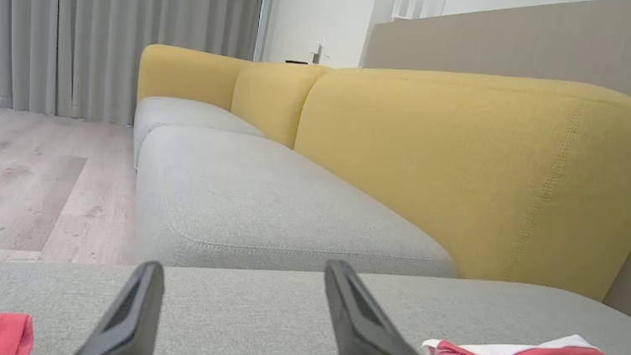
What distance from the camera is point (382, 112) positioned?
1214 millimetres

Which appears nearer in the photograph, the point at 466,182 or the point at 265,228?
the point at 265,228

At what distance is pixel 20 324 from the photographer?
0.201 m

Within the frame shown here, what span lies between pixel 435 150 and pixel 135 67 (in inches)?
116.06

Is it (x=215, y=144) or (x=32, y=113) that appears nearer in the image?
(x=215, y=144)

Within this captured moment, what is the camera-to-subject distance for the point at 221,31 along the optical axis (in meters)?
3.474

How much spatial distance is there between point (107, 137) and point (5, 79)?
1.065 meters

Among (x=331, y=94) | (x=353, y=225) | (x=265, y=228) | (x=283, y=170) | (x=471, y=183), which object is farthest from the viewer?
(x=331, y=94)

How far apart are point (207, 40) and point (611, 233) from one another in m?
3.216

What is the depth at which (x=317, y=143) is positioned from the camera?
1.538 meters

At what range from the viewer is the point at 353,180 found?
127.2 centimetres

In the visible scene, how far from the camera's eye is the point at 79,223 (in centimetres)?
128.4

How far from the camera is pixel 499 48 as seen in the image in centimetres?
132.0

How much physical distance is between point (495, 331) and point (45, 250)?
1.145 meters

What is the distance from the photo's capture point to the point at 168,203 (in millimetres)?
711

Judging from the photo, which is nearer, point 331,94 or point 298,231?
point 298,231

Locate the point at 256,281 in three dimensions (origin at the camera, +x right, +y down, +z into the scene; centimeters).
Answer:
(-6.1, 10.7, 41.7)

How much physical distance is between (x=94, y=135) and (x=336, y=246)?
2505mm

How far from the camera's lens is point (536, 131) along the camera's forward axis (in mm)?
795

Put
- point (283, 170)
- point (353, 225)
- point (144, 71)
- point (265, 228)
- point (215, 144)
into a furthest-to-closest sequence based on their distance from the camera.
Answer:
point (144, 71)
point (215, 144)
point (283, 170)
point (353, 225)
point (265, 228)

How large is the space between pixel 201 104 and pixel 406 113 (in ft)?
5.489

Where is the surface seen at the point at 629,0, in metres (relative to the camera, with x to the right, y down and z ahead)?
(0.657, -0.369, 1.026)

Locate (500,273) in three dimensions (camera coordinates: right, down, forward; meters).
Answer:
(0.337, 0.180, 0.803)
